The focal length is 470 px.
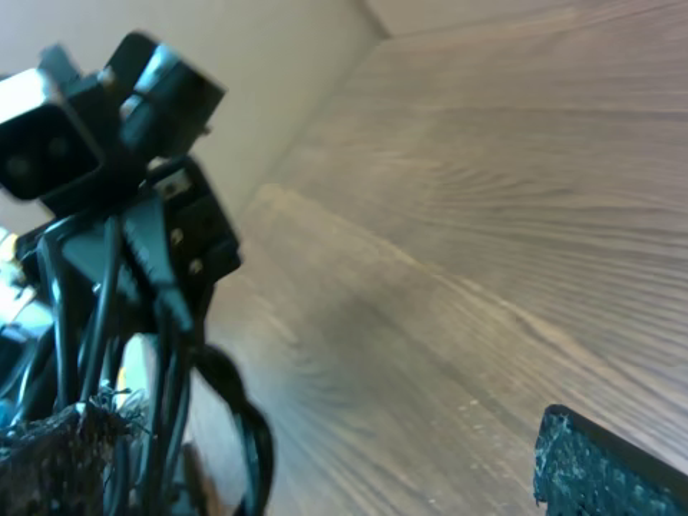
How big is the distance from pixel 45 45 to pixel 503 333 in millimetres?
818

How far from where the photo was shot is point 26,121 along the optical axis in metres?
0.18

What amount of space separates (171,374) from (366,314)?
0.37 m

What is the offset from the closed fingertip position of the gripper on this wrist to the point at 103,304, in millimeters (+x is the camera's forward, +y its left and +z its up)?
(88, 93, 16)

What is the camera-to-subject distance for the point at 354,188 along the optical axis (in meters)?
0.69

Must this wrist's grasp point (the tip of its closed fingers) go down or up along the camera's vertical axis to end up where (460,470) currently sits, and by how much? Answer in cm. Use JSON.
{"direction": "down", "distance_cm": 12.4}

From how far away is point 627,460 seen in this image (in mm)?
70

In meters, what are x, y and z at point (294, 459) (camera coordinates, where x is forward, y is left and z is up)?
(0.467, 0.050, -0.203)

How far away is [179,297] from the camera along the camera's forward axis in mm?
184

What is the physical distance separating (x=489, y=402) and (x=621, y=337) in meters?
0.10

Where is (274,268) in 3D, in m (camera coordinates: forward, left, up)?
(0.723, 0.109, -0.017)

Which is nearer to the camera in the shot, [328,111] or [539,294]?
[539,294]

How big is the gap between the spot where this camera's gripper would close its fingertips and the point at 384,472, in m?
0.33

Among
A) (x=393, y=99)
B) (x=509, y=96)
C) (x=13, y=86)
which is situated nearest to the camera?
(x=13, y=86)

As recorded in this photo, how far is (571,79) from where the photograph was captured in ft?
1.66

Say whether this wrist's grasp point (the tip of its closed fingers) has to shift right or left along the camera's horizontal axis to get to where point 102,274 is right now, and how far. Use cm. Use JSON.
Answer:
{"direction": "left", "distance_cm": 9.8}

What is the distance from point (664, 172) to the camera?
1.220 feet

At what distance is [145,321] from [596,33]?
0.57 meters

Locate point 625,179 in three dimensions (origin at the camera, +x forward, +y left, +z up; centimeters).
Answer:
(39.2, -23.4, 6.5)

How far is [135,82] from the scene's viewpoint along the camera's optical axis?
275 millimetres

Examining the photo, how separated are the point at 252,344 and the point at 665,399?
0.48 m

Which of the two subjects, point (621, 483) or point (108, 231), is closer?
point (621, 483)

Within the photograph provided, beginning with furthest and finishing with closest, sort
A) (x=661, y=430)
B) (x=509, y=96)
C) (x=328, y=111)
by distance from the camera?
(x=328, y=111)
(x=509, y=96)
(x=661, y=430)

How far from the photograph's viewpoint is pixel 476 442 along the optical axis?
0.35m

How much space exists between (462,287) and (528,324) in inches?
3.20

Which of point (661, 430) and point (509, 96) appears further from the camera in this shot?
point (509, 96)

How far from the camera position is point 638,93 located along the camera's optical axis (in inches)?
17.08
